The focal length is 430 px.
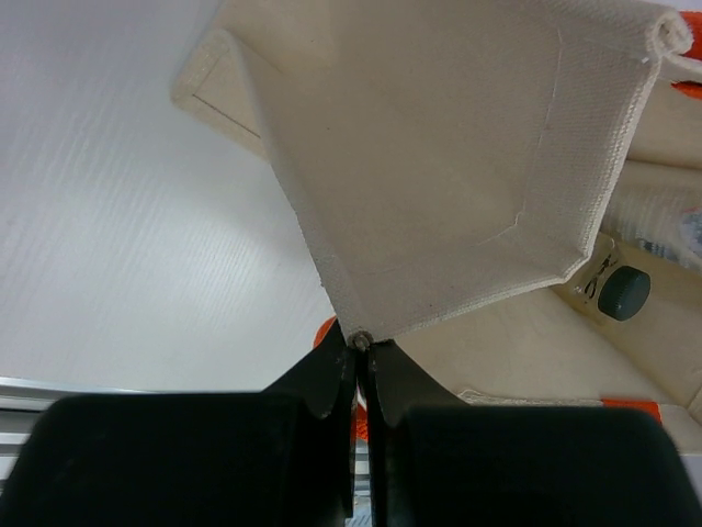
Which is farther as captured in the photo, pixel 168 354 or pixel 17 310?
pixel 168 354

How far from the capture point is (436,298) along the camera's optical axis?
122mm

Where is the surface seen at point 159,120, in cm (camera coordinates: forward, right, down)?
(25.3, -11.7, -8.5)

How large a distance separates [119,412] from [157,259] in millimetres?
277

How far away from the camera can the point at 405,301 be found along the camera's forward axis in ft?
0.397

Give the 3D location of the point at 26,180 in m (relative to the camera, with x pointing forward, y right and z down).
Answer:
(0.232, -0.181, -0.046)

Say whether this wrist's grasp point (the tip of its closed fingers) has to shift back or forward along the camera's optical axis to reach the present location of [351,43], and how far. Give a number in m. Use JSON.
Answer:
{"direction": "forward", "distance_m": 0.070}

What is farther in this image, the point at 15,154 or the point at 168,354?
the point at 168,354

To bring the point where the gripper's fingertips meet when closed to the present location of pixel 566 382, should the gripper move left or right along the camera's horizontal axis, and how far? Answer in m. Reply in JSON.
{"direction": "right", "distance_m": 0.117}

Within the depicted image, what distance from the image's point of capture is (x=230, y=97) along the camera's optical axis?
10.37 inches

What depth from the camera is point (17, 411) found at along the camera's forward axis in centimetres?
28.0

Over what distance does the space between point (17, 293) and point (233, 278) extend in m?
0.129

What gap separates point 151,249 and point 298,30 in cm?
16.5

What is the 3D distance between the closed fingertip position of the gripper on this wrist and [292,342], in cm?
23.6

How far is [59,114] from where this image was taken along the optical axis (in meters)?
0.228

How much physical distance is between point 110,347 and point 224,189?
135 mm

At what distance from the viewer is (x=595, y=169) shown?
0.122 m

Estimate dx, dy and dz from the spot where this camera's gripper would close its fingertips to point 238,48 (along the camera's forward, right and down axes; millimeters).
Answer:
(84, -66, -137)

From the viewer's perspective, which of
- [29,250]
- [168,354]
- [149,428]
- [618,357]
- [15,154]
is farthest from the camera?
[168,354]

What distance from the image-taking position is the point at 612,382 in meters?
0.254

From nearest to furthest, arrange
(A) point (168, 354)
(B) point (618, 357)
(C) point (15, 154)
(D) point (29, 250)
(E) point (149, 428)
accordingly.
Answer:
(E) point (149, 428) < (C) point (15, 154) < (D) point (29, 250) < (B) point (618, 357) < (A) point (168, 354)

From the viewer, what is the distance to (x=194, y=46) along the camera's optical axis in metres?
0.247

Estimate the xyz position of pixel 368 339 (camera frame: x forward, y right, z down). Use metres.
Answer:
(0.112, 0.003, 0.020)

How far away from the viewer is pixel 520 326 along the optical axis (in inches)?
10.07

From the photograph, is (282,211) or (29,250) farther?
(282,211)

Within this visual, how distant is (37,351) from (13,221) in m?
0.088

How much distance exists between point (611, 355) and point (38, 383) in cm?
37.6
